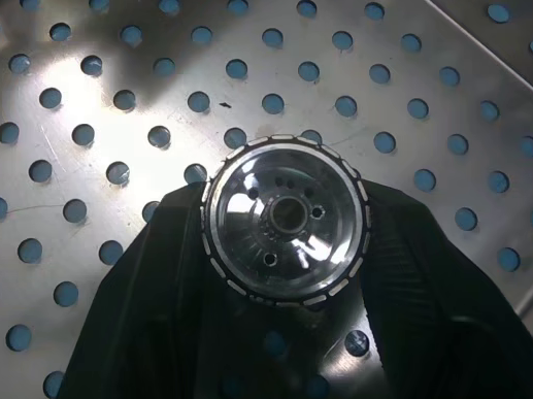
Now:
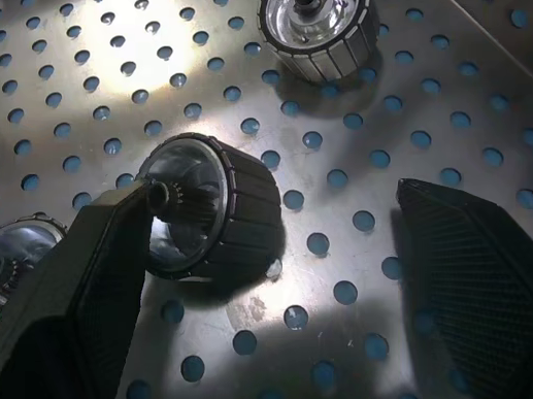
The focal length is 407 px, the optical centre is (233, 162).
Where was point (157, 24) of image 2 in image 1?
out of view
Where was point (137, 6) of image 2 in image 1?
out of view
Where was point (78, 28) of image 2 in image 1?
out of view
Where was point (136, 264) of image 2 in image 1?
on the gripper
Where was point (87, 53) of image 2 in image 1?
out of view
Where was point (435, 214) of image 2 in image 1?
on the gripper
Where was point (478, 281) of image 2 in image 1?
on the gripper
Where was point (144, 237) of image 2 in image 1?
on the gripper
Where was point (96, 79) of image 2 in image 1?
out of view
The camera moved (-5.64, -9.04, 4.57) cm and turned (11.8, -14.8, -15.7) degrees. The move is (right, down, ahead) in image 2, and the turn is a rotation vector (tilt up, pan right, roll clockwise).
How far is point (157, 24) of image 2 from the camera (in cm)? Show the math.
Match in image 1: out of view, so can't triangulate
Depth by eye ≈ 15.3 cm
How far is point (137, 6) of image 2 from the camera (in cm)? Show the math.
Match in image 1: out of view, so can't triangulate
Depth by eye ≈ 15.8 cm
